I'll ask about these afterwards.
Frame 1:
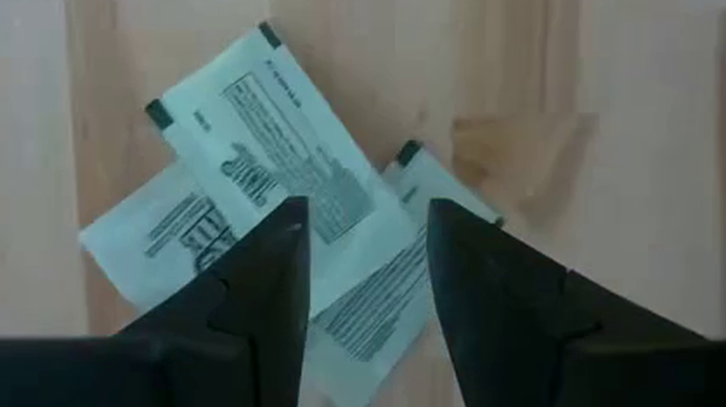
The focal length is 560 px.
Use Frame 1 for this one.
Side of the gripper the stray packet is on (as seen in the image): left
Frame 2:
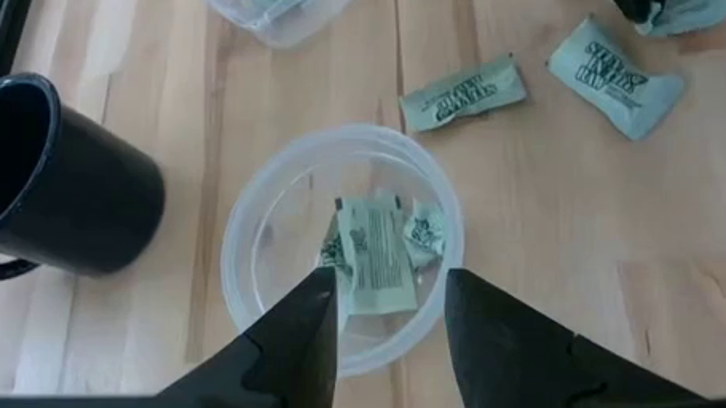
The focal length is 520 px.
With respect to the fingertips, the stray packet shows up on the right side of the frame.
